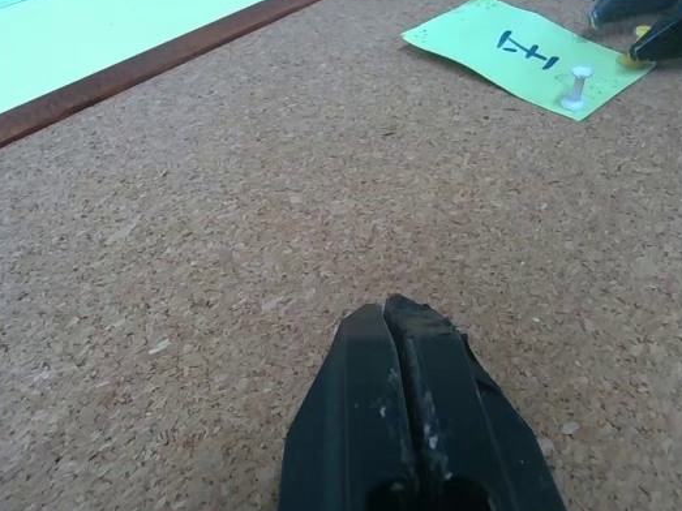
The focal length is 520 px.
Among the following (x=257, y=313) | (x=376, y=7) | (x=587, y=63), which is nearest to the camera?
(x=257, y=313)

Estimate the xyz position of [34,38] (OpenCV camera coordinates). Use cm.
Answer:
(-13.5, -9.6, 22.8)

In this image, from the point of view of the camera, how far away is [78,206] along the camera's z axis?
5.51 inches

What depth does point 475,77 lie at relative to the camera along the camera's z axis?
175 millimetres

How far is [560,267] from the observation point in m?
0.114

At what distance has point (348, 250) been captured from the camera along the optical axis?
0.400 feet

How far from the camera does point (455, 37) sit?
19.4cm

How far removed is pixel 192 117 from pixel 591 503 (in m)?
0.150

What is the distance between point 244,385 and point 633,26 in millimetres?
195

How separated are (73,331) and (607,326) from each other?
112 millimetres

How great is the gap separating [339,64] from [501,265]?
10.7cm

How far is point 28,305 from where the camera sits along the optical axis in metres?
0.116

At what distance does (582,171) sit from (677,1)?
0.086m

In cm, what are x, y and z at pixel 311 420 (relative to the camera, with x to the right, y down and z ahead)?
(-0.4, 2.2, 6.8)

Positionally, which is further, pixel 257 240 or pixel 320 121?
pixel 320 121

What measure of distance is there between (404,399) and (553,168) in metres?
0.098

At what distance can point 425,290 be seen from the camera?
0.112m

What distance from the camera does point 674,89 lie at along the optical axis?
16.4cm

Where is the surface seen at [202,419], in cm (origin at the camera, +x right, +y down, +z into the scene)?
(-2.6, 3.1, 9.4)

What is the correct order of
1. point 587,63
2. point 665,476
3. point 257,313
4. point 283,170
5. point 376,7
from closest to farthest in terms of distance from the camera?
1. point 665,476
2. point 257,313
3. point 283,170
4. point 587,63
5. point 376,7

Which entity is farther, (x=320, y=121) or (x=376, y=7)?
(x=376, y=7)

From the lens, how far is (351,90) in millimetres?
173

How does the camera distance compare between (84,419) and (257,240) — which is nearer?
(84,419)
